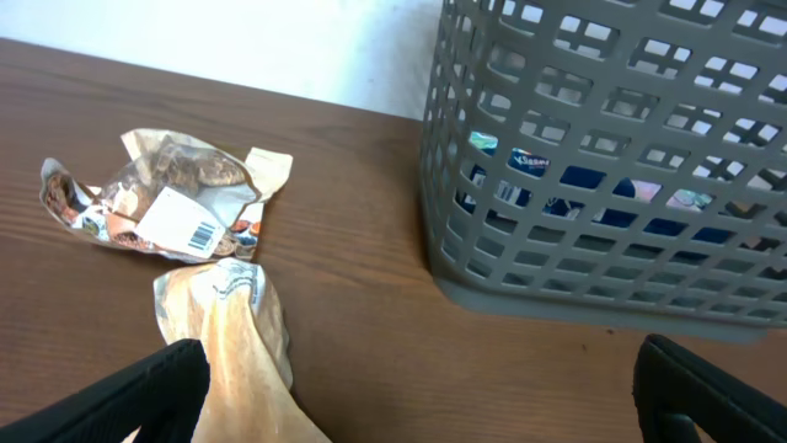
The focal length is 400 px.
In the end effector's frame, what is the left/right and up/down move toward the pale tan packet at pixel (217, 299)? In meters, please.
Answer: Left: 0.097 m and down: 0.061 m.
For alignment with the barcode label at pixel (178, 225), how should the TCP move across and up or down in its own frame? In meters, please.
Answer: Left: 0.148 m and down: 0.049 m.
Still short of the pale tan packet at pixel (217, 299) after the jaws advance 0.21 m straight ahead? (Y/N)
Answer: N.
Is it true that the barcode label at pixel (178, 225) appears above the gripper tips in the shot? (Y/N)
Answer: Y.
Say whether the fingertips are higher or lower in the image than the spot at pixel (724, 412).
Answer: Higher.
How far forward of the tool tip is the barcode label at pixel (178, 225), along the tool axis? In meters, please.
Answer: 0.172 m.
